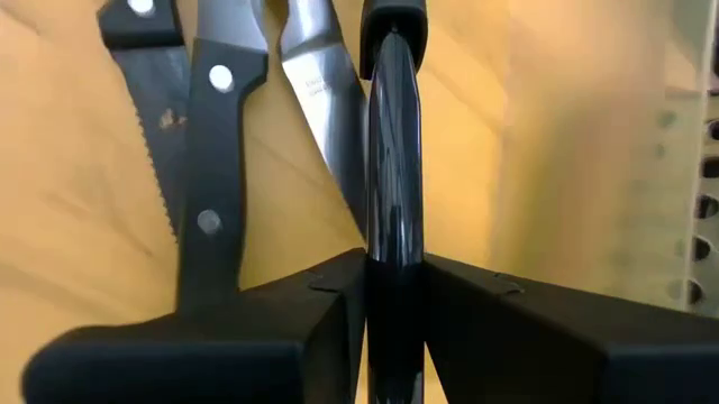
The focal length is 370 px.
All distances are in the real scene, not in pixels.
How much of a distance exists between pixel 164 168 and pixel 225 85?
0.031 m

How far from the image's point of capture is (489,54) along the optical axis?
6.02 inches

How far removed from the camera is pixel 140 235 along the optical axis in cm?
11.5

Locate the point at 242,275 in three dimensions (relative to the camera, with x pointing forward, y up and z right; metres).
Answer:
(0.123, -0.024, -0.040)

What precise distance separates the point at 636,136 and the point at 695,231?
0.034m

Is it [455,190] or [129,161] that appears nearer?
[129,161]

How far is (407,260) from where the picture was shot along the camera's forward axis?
89 millimetres

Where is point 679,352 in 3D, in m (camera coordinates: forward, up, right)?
(0.038, -0.016, 0.033)

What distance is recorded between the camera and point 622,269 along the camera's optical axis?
4.52 inches

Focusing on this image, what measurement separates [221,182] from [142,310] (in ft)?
0.171

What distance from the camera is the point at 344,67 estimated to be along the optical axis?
120 mm

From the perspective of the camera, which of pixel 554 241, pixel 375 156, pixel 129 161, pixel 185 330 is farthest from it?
pixel 554 241

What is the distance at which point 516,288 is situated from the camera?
0.063 metres

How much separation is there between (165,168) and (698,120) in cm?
16.4

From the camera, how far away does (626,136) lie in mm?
123

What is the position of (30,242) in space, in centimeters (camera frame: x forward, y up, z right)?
(10.6, -1.1, -9.6)

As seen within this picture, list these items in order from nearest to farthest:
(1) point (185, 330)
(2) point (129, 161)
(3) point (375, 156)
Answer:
1. (1) point (185, 330)
2. (3) point (375, 156)
3. (2) point (129, 161)

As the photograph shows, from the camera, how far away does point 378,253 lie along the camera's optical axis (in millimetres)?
90

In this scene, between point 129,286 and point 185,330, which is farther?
point 129,286

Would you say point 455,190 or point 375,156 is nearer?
point 375,156

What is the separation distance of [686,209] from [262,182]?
0.133m

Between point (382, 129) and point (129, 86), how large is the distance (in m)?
0.073

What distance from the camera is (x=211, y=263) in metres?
0.102
